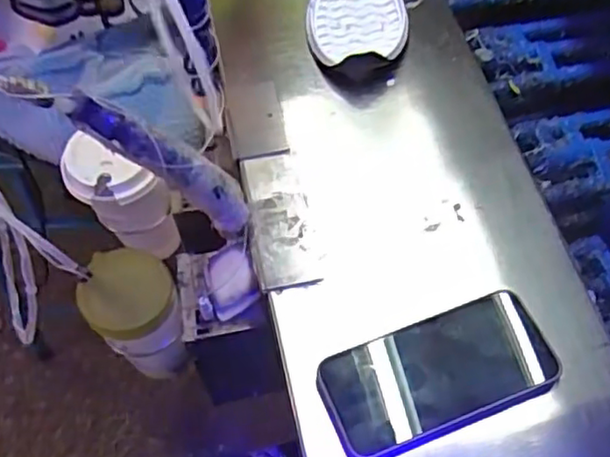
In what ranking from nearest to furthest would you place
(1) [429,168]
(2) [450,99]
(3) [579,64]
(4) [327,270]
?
(4) [327,270], (1) [429,168], (2) [450,99], (3) [579,64]

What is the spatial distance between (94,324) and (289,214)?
0.604 feet

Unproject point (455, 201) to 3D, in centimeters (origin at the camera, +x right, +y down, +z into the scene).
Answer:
(12.8, -2.1, 54.2)

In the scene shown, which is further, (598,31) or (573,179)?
(598,31)

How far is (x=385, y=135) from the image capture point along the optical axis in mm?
585

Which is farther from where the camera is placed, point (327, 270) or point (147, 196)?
point (147, 196)

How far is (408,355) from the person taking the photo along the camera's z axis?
0.45m

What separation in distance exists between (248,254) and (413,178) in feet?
0.51

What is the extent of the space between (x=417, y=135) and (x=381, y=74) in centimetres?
8.8

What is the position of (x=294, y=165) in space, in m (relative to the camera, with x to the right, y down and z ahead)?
(-0.008, -0.053, 0.573)

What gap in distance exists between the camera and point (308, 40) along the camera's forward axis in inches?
25.78

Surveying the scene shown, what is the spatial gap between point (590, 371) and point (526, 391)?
0.06 meters

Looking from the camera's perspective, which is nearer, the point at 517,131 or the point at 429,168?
the point at 429,168

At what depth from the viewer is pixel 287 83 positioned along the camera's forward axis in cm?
64.6

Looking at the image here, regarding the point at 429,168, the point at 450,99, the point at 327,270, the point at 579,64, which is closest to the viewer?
the point at 327,270

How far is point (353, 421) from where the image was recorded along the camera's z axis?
42.1cm

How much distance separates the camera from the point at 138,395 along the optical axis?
125.3 cm

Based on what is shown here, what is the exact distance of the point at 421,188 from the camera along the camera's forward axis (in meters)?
0.55

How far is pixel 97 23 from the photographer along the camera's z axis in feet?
2.52

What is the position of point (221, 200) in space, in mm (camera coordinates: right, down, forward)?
(-63, -20, 503)

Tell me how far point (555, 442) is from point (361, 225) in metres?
0.30

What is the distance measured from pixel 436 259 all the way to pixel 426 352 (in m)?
0.10

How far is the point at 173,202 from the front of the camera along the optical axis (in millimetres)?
639
